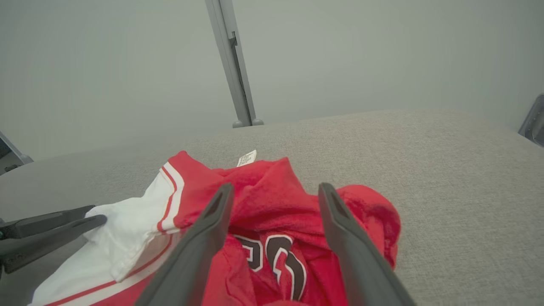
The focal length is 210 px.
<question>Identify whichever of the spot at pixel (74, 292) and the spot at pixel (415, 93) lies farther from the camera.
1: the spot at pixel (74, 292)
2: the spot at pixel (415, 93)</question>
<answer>2: the spot at pixel (415, 93)</answer>
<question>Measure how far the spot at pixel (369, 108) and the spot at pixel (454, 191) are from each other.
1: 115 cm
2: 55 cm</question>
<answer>2: 55 cm</answer>
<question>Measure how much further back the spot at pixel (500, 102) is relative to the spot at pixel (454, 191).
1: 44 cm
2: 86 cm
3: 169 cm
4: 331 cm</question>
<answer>1: 44 cm</answer>
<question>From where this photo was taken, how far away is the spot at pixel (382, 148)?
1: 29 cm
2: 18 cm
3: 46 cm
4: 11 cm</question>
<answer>1: 29 cm</answer>
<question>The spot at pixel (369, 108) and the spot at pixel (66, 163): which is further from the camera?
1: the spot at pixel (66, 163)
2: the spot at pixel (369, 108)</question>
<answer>2: the spot at pixel (369, 108)</answer>
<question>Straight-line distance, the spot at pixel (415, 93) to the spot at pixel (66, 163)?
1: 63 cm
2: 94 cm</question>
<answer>2: 94 cm</answer>
